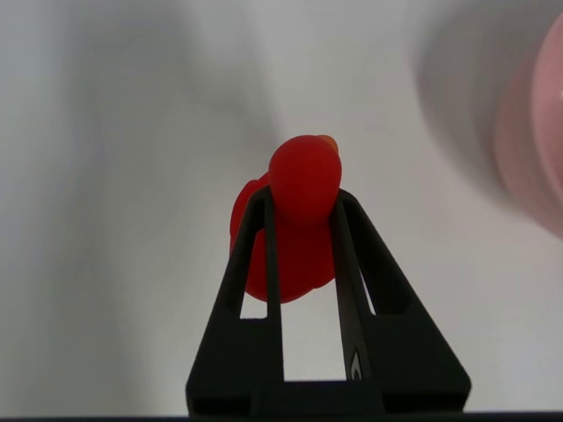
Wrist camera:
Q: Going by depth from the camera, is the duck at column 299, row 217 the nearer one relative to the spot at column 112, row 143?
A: Yes
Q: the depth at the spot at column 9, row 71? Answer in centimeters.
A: In camera coordinates, the spot at column 9, row 71 has a depth of 23.2 centimeters.
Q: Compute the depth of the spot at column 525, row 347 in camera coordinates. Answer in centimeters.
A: The range from the camera to the spot at column 525, row 347 is 23.4 centimeters.
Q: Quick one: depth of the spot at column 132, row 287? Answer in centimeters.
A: The distance from the camera to the spot at column 132, row 287 is 22.2 centimeters.
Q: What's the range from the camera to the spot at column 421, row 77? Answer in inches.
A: The distance between the lens and the spot at column 421, row 77 is 9.9 inches.
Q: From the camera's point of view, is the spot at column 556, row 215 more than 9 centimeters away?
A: Yes
